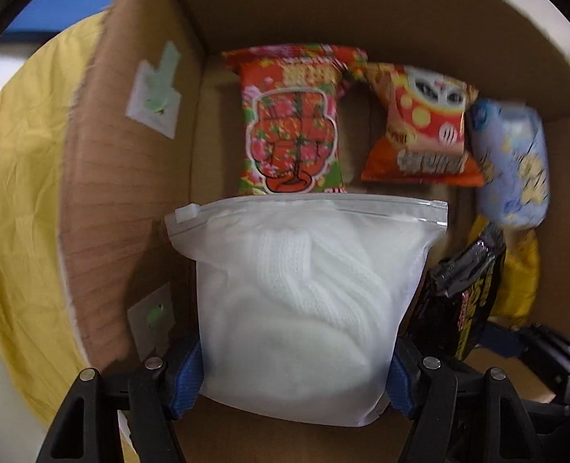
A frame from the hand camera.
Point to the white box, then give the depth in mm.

I'd need a view that shows the white box, and this one doesn't.

So how far away from us is the orange snack pack at (422, 130) in this picture in mm?

approximately 104mm

How far back from the lens is the open cardboard box at (99, 199) in mm?

approximately 70mm

Find a white zip bag and give the pixel.

(301, 303)

Estimate how far from the lens the point at (253, 418) is. Give it in mm.

approximately 120mm

What is the depth value of the red floral pack in mm?

approximately 111mm

How far is the point at (409, 181) to the point at (288, 381) in mm?

approximately 117mm

